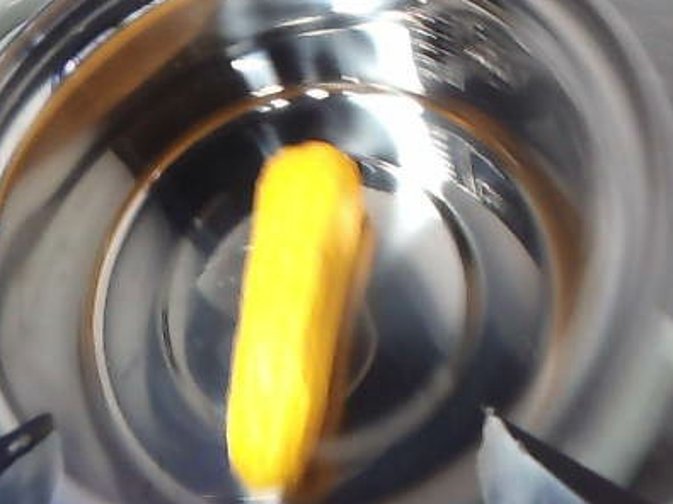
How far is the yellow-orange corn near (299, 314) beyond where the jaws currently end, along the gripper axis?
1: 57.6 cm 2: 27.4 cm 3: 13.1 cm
3

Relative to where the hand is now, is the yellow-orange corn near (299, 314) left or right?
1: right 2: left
1

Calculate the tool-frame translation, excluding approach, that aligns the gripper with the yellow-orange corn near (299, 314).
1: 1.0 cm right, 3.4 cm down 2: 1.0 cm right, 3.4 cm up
1

